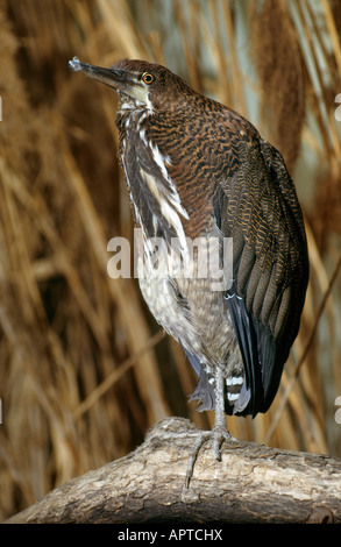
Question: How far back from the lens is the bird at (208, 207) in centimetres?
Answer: 95.2cm

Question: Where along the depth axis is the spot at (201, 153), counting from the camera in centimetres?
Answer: 94.9cm

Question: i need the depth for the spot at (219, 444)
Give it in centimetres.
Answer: 93.3cm

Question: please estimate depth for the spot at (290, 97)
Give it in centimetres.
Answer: 106.6cm

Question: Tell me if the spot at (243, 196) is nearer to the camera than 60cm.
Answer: no

